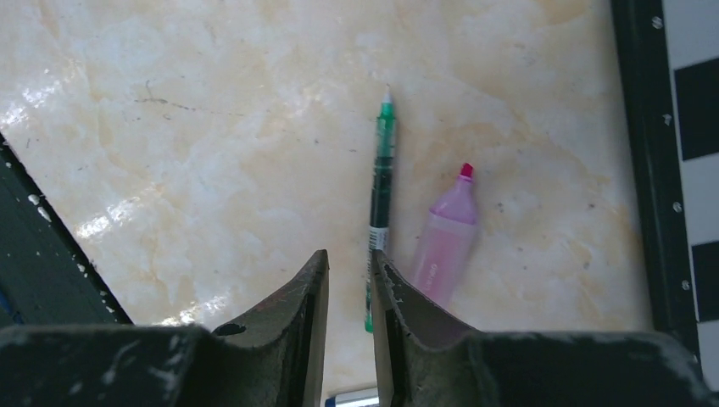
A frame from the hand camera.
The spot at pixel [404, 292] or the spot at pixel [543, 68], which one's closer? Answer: the spot at pixel [404, 292]
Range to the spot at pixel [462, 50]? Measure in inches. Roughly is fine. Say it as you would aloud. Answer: six inches
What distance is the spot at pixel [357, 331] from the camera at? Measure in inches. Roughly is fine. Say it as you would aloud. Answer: eight inches
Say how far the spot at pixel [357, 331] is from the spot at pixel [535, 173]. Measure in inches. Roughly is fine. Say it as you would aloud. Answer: five inches
